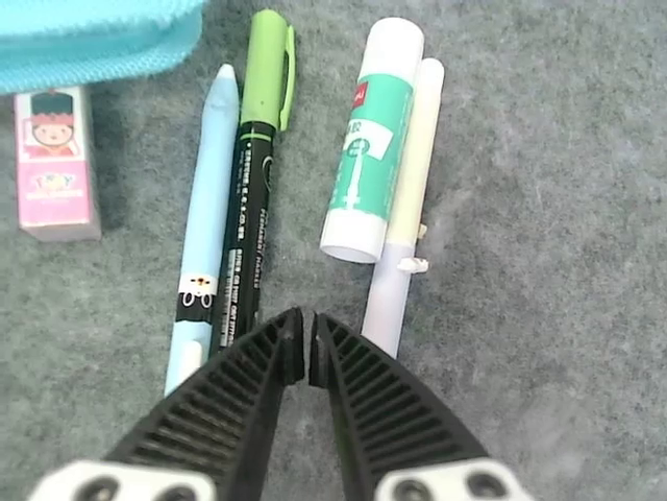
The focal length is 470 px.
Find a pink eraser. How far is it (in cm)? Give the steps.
Pixel: (55, 161)
Edge pixels: (46, 92), (61, 240)
Apparent size = sqrt((61 - 46)^2 + (240 - 92)^2) = 149 px
True size: about 3.9 cm
Depth = focal length * true size / apparent size = 470 * 3.9 / 149 = 12.3 cm
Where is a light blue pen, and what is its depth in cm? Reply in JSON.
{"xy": [202, 218], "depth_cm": 13.8}
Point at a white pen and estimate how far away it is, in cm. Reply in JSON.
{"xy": [406, 203], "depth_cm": 15.5}
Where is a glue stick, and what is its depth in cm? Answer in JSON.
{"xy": [369, 141], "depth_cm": 15.0}
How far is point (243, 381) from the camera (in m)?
0.103
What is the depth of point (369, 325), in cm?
15.0
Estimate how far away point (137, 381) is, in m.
0.134
